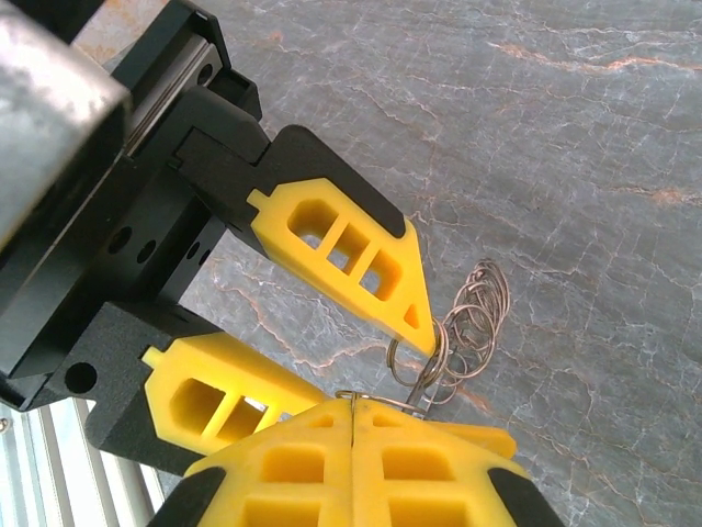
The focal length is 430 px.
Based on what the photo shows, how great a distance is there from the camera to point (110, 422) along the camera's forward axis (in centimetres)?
8.9

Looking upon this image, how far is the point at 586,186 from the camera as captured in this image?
273mm

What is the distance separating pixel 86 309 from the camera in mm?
94

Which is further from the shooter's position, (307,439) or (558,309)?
(558,309)

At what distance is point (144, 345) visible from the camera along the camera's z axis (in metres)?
0.09

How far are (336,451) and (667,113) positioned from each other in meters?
0.32

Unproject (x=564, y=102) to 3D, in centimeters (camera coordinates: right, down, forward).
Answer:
(14.9, -11.2, 30.4)

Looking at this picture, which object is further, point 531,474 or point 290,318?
point 290,318

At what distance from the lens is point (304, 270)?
0.350 feet

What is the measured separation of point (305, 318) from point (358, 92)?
0.20 meters

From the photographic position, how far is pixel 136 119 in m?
0.10

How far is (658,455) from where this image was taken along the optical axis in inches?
8.04

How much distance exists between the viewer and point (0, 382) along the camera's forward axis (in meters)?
0.10

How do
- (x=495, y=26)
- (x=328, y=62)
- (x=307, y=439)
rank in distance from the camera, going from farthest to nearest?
(x=328, y=62) > (x=495, y=26) > (x=307, y=439)

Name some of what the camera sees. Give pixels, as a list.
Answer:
- keyring (466, 324)

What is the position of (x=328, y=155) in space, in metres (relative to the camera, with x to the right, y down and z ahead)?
(-0.007, -0.025, 0.104)

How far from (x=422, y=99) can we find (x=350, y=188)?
0.27 metres

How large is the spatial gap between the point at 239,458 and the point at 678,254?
0.875 feet
